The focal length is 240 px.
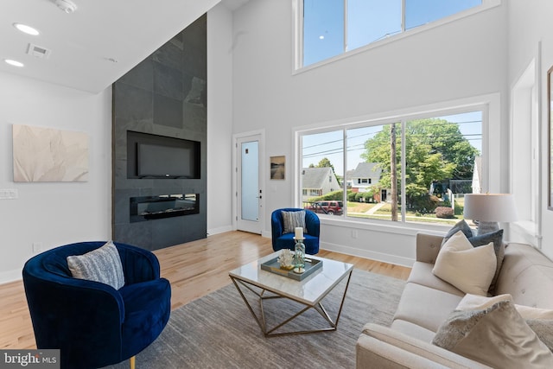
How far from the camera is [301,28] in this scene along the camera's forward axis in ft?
16.0

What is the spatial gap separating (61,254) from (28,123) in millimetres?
2459

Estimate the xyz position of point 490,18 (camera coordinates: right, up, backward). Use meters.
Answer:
(2.67, 2.07, -2.98)

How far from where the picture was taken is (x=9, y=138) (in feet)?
9.64

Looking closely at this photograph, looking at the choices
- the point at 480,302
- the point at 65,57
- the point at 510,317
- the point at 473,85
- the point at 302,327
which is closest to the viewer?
the point at 510,317

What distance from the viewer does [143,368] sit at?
1590mm

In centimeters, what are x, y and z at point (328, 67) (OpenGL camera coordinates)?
(94, 210, -429)

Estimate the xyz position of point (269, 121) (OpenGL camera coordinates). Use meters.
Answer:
(-0.16, 1.35, -5.11)

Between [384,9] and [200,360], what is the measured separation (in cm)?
525

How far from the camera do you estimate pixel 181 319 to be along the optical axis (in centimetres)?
215

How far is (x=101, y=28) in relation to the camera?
206 centimetres

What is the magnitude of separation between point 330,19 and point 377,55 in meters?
1.47

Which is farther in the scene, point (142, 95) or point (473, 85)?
point (142, 95)

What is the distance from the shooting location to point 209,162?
537cm

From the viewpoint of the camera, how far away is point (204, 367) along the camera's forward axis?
1.60m

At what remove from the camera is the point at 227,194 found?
5797 millimetres

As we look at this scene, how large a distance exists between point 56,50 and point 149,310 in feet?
8.86

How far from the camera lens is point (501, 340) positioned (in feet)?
2.86

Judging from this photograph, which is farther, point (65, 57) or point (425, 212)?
point (425, 212)

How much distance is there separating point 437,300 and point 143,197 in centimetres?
426

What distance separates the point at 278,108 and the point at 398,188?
277cm

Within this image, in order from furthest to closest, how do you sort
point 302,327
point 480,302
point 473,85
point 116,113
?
point 116,113, point 473,85, point 302,327, point 480,302

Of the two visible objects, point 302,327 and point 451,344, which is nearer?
point 451,344
